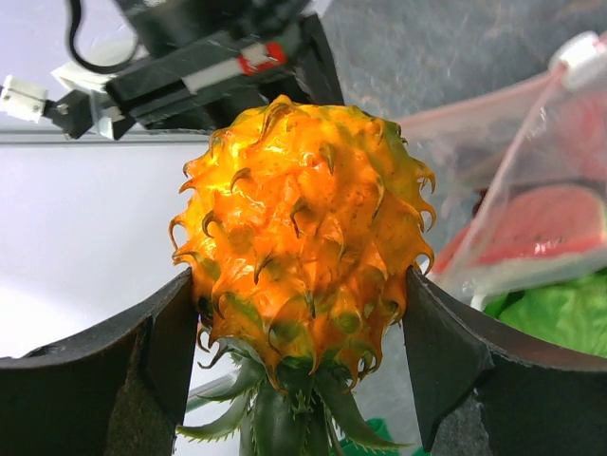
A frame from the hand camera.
### I'm checking: the surface at <249, 104> further than 40 centimetres from the camera?
No.

### What is the distance between the camera and the surface at <282, 326>? Give it in cm. Say it as you would aloud.
Eleven centimetres.

### Let me check the distance from the surface at <60, 202> to the surface at <251, 237>. Give it in cm. Say it as you would aloud.
Seventy-four centimetres.

### Depth of the surface at <358, 331> from the viewer? Give it in cm. Say it as you would aloud.
Eleven centimetres.

### What's the spatial distance between the surface at <97, 384> and the surface at <249, 104>? Give it in cm. Say it as you would aloud.
Fifteen centimetres.

### Is the surface at <473, 205> nearer to the camera than the surface at <60, 202>, or the other way round?
The surface at <473, 205>.

### What's the straight distance from the surface at <473, 205> over to the surface at <282, 326>? Give it in cm. Say it as you would aloud.
Thirty-nine centimetres.

### Estimate the camera's range to the surface at <97, 384>. Give it in cm. Say it as you would aloud.
Seven centimetres.

